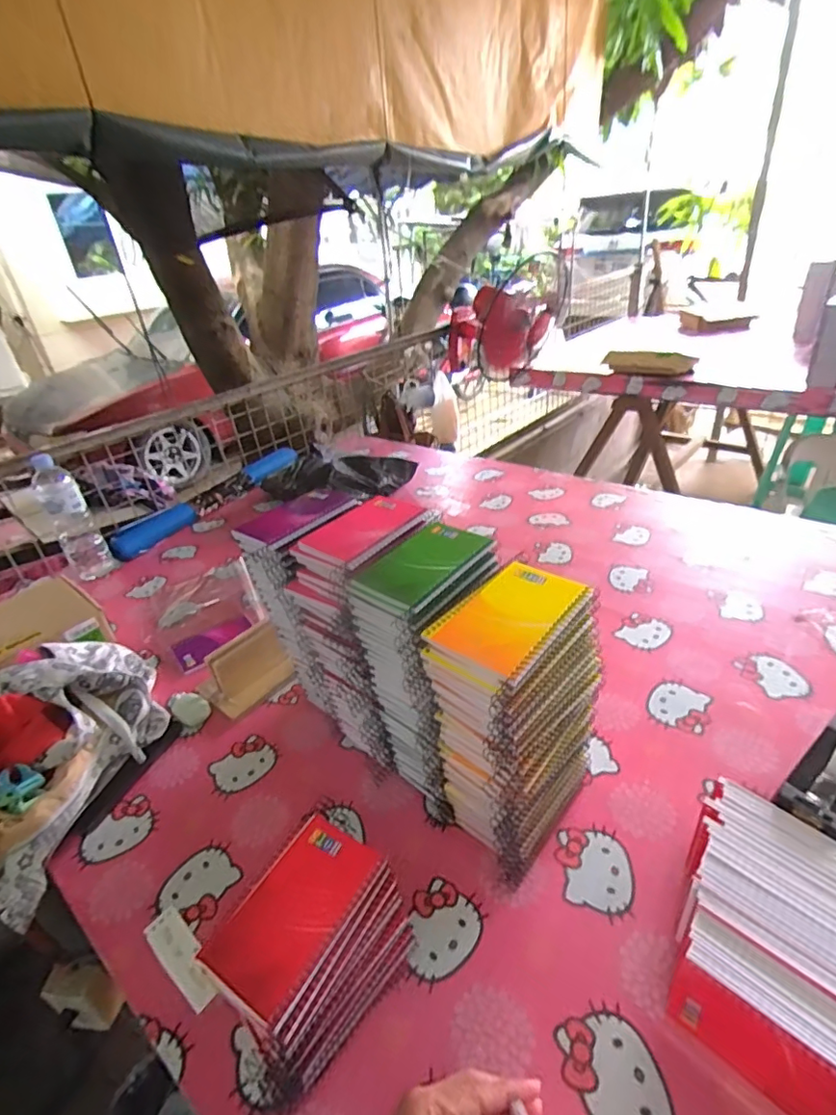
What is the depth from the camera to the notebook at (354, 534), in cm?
60.5
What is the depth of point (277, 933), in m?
0.425
